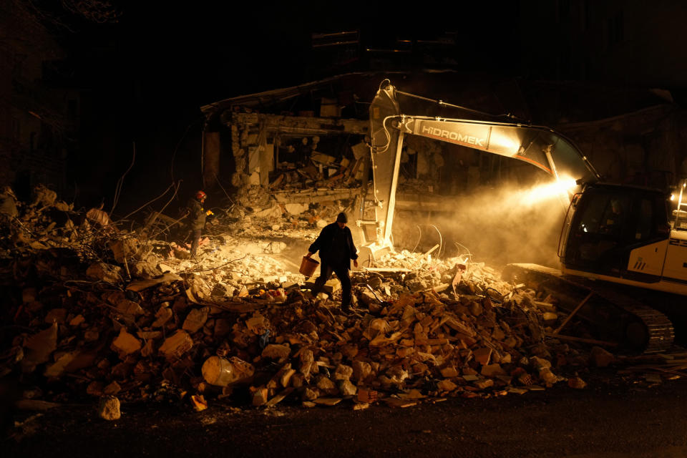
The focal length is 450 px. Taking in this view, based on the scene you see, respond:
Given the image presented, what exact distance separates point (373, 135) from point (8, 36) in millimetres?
8390

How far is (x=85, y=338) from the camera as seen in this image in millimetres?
5484

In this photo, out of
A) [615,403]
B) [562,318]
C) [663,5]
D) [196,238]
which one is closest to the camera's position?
[615,403]

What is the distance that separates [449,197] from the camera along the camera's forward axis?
15320 mm

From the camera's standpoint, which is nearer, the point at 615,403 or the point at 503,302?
the point at 615,403

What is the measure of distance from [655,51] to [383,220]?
15.2m

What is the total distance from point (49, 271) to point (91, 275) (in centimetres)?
69

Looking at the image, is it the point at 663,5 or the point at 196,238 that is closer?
the point at 196,238

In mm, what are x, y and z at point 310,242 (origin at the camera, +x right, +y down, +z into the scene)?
(-804, 345, 11188)

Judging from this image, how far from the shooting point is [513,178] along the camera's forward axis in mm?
15609

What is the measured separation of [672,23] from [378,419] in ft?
62.1

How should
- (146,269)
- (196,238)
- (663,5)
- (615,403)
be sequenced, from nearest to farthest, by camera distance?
(615,403)
(146,269)
(196,238)
(663,5)

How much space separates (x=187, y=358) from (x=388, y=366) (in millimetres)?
2433

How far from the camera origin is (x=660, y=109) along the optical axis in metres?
13.2

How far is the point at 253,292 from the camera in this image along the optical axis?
7.20m

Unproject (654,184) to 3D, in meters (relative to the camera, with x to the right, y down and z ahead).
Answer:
(7.77, -1.10, 11.32)

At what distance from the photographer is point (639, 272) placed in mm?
7258

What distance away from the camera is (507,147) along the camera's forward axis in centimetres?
855

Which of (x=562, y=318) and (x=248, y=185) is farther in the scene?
(x=248, y=185)

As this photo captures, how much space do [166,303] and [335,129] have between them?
1026cm

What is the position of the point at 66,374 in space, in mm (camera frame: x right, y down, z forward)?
(-3169, 1669, 5191)

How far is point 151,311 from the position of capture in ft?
19.3

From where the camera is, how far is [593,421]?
4.57 metres
